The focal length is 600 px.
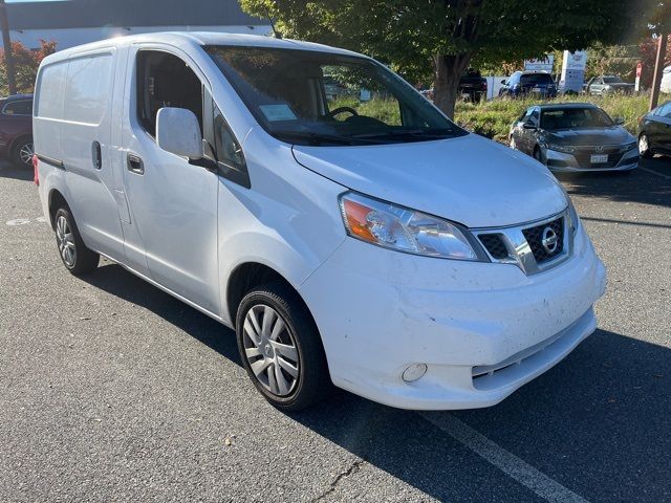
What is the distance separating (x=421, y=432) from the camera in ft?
10.00

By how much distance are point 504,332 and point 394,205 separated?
733 millimetres

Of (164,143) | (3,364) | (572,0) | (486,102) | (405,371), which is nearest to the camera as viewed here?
(405,371)

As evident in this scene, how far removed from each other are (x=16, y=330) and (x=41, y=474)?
1.92 meters

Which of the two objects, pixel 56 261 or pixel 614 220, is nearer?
pixel 56 261

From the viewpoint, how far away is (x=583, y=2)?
9164 millimetres

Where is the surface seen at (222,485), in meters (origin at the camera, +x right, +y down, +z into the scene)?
(-0.50, 1.04, 2.66)

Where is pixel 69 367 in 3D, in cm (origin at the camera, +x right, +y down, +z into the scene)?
(-168, 73, 378)

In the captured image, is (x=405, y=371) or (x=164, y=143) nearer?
(x=405, y=371)

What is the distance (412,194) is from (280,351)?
108 cm

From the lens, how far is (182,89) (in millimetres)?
3684

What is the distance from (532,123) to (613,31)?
2.16m

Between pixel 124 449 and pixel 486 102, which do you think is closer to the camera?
pixel 124 449

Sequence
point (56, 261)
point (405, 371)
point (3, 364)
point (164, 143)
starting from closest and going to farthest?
point (405, 371) → point (164, 143) → point (3, 364) → point (56, 261)

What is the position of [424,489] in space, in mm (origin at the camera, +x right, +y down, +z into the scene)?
(389, 1048, 2625)

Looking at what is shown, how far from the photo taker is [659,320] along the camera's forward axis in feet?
14.3

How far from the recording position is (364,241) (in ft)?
8.63

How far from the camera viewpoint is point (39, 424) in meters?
3.14

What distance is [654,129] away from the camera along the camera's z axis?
12594 millimetres

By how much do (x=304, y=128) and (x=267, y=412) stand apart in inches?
61.6

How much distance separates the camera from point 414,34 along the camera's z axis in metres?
9.98

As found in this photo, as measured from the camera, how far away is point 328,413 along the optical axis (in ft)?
10.6

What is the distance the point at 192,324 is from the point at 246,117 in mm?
1866
